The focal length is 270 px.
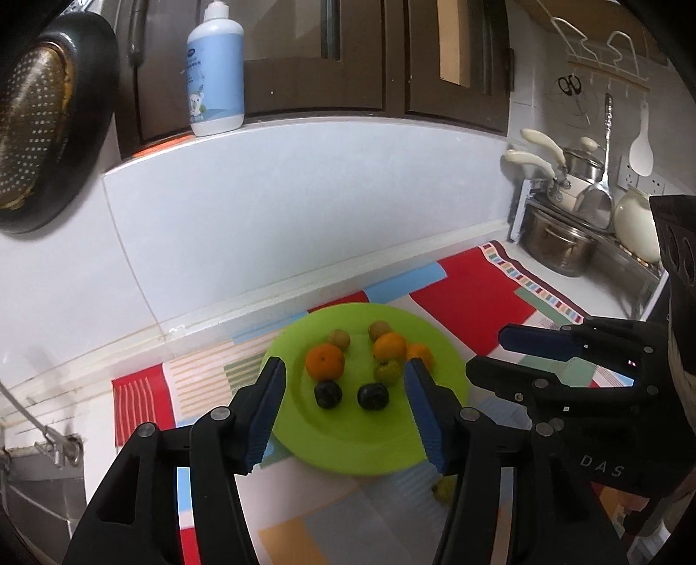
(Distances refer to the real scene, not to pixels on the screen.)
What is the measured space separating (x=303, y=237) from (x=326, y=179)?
7.4 centimetres

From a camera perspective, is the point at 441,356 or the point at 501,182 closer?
the point at 441,356

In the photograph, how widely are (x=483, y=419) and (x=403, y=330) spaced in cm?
25.4

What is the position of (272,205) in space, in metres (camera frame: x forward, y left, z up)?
(0.271, 0.079, 0.097)

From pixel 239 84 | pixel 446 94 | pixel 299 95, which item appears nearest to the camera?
pixel 239 84

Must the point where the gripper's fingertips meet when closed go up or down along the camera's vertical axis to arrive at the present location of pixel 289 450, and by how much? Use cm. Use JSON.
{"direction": "down", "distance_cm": 10.0}

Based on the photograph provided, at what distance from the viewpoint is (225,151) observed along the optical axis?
0.695 feet

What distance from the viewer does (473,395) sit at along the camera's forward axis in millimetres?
258

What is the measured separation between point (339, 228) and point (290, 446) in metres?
0.26

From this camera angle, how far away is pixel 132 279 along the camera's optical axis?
221mm

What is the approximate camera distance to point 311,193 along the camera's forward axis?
0.29 metres

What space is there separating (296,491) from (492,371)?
18.9 cm

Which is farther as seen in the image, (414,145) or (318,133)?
(414,145)

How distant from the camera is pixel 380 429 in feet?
0.76

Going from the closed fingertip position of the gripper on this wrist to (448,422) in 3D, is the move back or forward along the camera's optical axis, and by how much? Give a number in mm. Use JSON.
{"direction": "back", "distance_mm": 56}

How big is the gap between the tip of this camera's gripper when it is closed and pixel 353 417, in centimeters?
14.1

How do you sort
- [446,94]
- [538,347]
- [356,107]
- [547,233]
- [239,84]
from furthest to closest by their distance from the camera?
[547,233] → [446,94] → [356,107] → [239,84] → [538,347]

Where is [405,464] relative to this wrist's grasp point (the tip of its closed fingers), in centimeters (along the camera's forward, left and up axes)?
(5.8, -5.1, -10.8)

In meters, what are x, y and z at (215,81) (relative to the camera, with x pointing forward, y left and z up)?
(0.169, 0.122, 0.202)

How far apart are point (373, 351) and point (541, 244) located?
48.0 centimetres

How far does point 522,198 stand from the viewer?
1.583 ft

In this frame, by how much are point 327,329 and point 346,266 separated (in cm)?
9.5

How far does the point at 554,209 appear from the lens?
42.3cm

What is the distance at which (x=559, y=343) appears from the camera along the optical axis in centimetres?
12.2

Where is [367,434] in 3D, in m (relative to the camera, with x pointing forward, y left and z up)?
(0.227, -0.021, -0.131)

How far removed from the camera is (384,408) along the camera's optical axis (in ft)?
0.82

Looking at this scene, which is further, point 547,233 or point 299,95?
point 547,233
